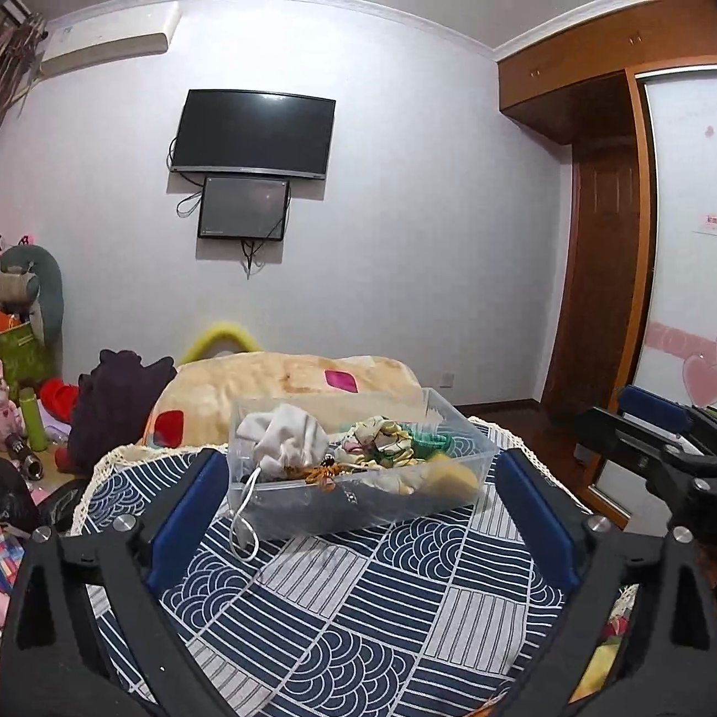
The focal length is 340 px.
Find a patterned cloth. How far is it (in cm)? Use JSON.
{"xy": [422, 617], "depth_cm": 20.0}
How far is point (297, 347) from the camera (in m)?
1.661
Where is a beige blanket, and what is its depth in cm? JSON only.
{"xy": [203, 390], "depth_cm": 72.7}
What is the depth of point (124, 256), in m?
1.240
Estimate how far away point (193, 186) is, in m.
1.264
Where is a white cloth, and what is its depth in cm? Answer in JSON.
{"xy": [289, 438], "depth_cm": 26.4}
